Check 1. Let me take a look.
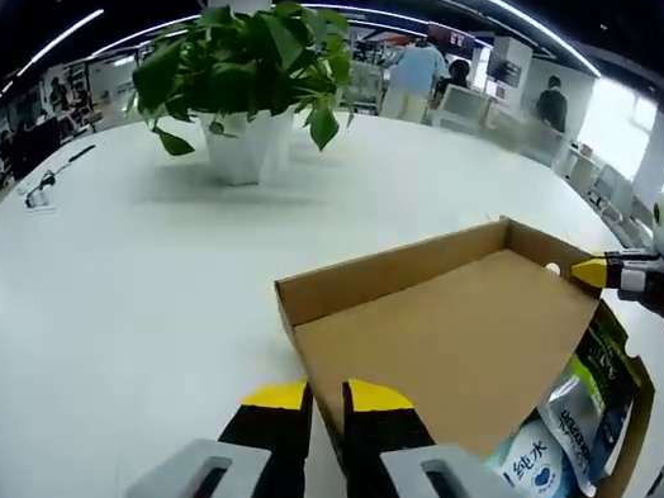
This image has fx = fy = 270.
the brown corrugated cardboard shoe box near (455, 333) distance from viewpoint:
165 millimeters
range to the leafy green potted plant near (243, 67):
239 millimeters
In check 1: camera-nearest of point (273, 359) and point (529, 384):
point (529, 384)
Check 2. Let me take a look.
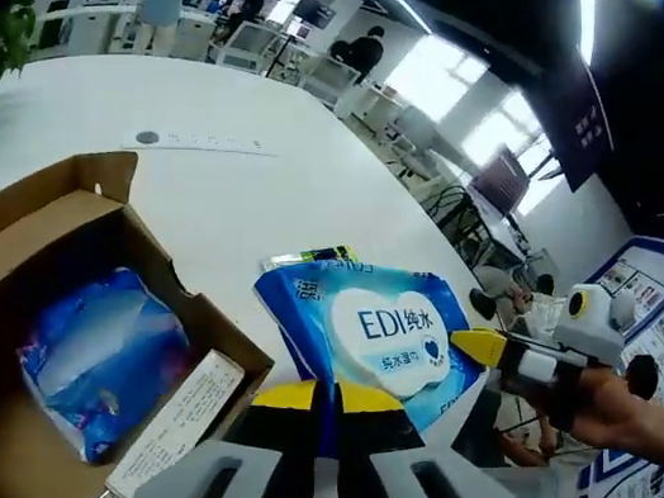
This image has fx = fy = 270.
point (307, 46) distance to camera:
2751 millimeters
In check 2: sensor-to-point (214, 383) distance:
134 millimeters
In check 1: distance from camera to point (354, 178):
457 millimeters
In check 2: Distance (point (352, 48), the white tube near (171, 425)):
2997 millimeters
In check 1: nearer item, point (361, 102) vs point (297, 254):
point (297, 254)
